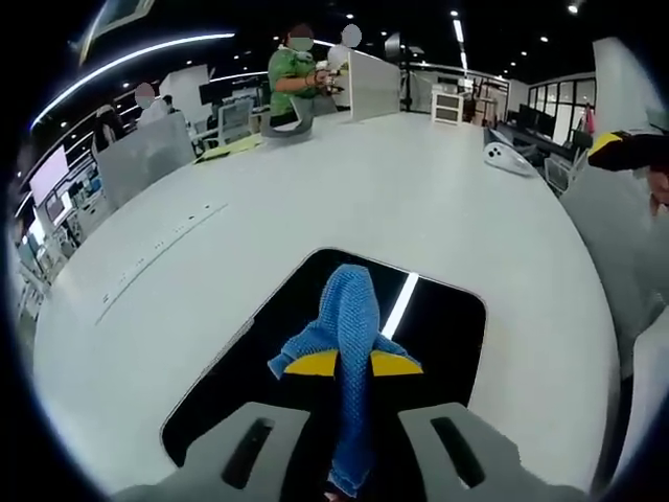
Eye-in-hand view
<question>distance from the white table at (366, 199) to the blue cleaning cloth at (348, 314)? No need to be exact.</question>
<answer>0.20 m.</answer>
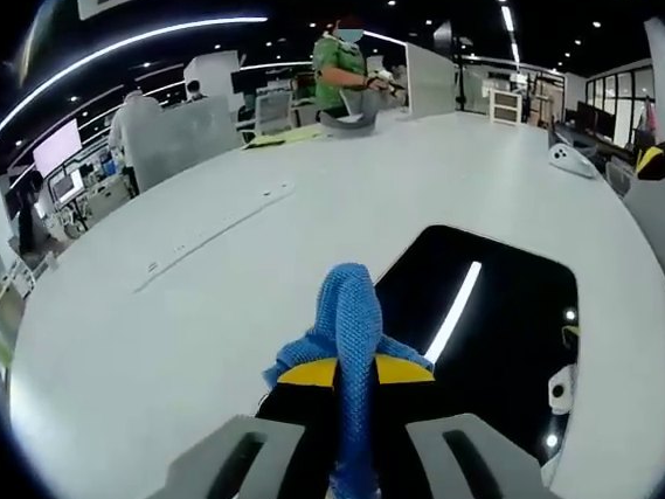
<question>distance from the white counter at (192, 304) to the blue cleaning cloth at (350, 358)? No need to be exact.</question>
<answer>0.16 m.</answer>
